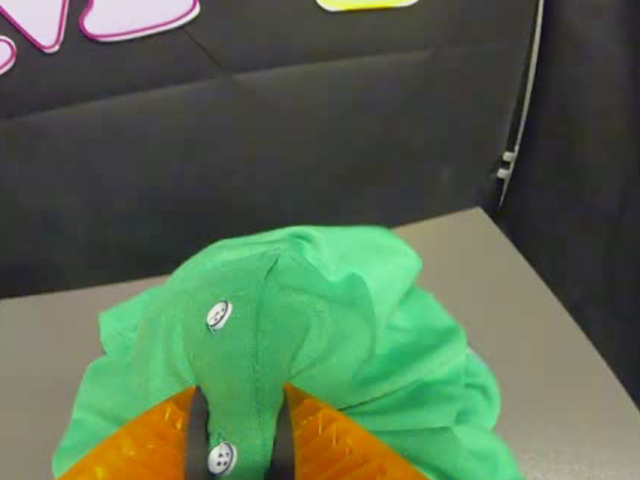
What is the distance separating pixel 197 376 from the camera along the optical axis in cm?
14.7

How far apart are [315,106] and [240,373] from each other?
572mm

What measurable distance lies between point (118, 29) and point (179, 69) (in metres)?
0.10

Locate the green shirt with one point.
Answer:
(322,325)

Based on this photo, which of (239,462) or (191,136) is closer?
(239,462)

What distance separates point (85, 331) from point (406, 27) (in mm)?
584

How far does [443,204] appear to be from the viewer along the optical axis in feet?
2.84

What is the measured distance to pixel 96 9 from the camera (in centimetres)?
47.1

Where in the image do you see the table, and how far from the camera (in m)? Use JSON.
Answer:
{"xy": [561, 383], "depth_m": 0.238}

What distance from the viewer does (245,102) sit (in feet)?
2.02

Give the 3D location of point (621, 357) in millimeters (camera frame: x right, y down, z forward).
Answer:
(554, 254, 743)

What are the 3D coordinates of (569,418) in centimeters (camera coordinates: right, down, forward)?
(13.5, 11.0, 21.9)

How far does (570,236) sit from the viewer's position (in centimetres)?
78.1

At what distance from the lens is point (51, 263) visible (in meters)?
0.69

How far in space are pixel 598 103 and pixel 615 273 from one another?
1.034 ft

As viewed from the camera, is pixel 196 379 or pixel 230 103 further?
pixel 230 103

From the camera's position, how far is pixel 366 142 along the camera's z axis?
0.72 m

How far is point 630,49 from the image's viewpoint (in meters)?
0.54

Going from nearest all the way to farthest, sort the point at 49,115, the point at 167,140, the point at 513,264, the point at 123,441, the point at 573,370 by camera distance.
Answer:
the point at 123,441 < the point at 573,370 < the point at 513,264 < the point at 49,115 < the point at 167,140
